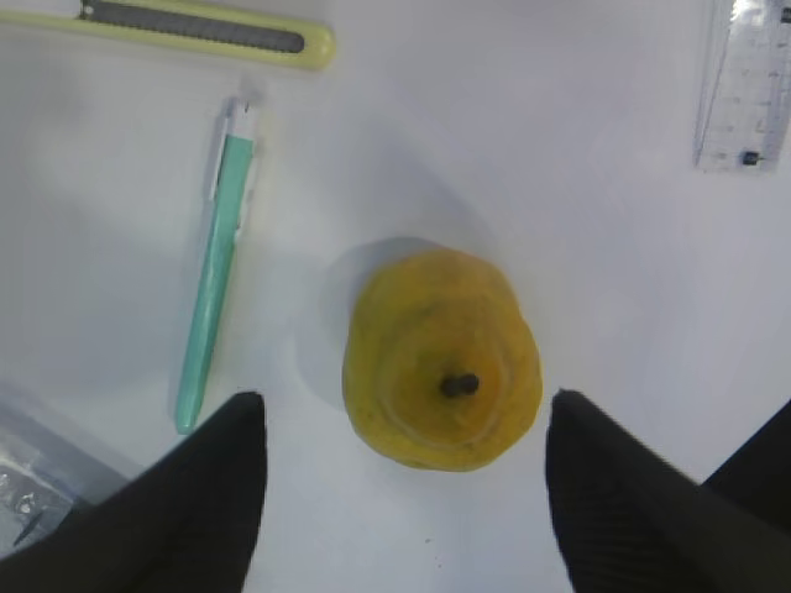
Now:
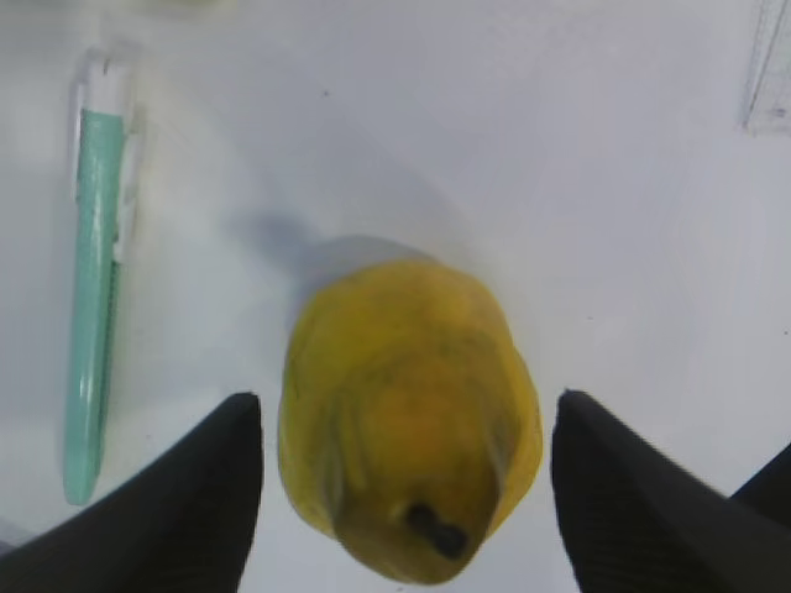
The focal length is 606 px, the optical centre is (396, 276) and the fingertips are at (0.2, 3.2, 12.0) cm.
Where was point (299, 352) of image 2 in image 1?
[364, 308]
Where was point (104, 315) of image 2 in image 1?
[222, 283]
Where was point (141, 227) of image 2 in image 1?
[254, 221]
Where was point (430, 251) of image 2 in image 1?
[461, 249]
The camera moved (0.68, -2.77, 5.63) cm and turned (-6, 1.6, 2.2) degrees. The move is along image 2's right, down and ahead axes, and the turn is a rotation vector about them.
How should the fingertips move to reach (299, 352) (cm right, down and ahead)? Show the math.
Match in image 1: (364, 308)
Lens distortion: small
Corrected for the turn = (364, 308) rotated by (6, -1.6, -2.2) degrees = (347, 246)
Parallax in y = 246 - 352 = -106 px
Pixels from centre = 246 - 276 = -30 px
Depth = (focal length * move down - pixels from centre * move ahead) / parallax = (606 * (-2.77) - (-30) * 5.63) / (-106) = (-1678.62 - (-168.9)) / (-106) = -1509.72 / (-106) = 14.2 cm
Right of the camera = (x - centre x) * depth / focal length = (299 - 396) * 14.2 / 606 = -2.3 cm
Down from the camera = (y - centre y) * depth / focal length = (352 - 276) * 14.2 / 606 = 1.8 cm
Offset = (right, down, depth) - fingertips = (-2.3, 1.8, 14.2) - (0.2, 3.2, 12.0) = (-2.5, -1.4, 2.2) cm
Between the fingers? no
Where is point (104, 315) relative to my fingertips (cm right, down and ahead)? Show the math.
Match in image 1: (222, 283)
Lens distortion: small
Corrected for the turn = (222, 283) rotated by (6, -1.6, -2.2) degrees = (202, 226)
Parallax in x = 202 - 104 = 98 px
Pixels from centre = 202 - 396 = -194 px
Depth = (focal length * move right - pixels from centre * move ahead) / parallax = (606 * 0.68 - (-194) * 5.63) / 98 = (412.08 - (-1092.22)) / 98 = 1504.3 / 98 = 15.3 cm
Right of the camera = (x - centre x) * depth / focal length = (104 - 396) * 15.3 / 606 = -7.4 cm
Down from the camera = (y - centre y) * depth / focal length = (315 - 276) * 15.3 / 606 = 1.0 cm
Offset = (right, down, depth) - fingertips = (-7.4, 1.0, 15.3) - (0.2, 3.2, 12.0) = (-7.6, -2.2, 3.3) cm
Between the fingers? no
